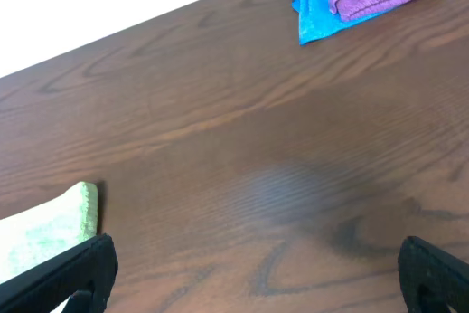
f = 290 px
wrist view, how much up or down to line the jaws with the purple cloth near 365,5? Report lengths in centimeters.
up 8.7
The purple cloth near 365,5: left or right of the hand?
right
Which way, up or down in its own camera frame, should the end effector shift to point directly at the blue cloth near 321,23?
up
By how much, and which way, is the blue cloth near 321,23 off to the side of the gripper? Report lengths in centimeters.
right 10.2
